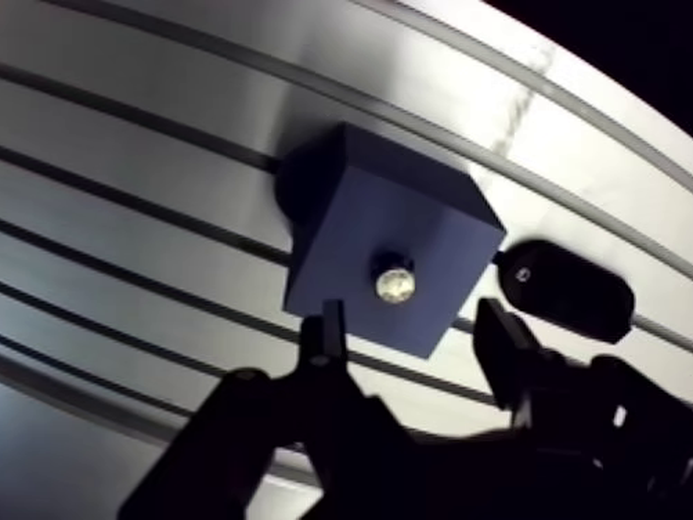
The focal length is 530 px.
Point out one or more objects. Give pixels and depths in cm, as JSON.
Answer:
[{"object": "black oblong fixture", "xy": [565, 288], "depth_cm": 29.2}, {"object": "blue block", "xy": [387, 235], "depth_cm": 21.8}, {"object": "bolt", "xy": [396, 286], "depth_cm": 22.1}]

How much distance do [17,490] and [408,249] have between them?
454mm

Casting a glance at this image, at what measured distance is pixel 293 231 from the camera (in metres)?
0.291

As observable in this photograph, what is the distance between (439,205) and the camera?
0.212 meters

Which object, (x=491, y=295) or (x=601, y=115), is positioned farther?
(x=491, y=295)

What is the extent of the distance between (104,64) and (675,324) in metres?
0.405

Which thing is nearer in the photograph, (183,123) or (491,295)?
(183,123)

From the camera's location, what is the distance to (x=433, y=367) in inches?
13.50

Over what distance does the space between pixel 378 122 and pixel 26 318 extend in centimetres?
27.1

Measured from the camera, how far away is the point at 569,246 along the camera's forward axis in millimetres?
301

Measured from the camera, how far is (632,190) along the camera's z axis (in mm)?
282

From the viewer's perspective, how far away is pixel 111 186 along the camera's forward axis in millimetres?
278

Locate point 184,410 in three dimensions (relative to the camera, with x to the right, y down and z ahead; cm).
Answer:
(-11.9, 11.1, 36.8)

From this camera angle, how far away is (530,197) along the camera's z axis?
0.935 feet

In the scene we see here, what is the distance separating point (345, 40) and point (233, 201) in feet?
0.346

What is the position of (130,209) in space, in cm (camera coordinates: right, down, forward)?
(-12.3, -2.9, 28.6)

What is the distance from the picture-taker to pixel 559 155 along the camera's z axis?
27.2 cm

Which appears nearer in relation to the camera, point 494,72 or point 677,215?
point 494,72
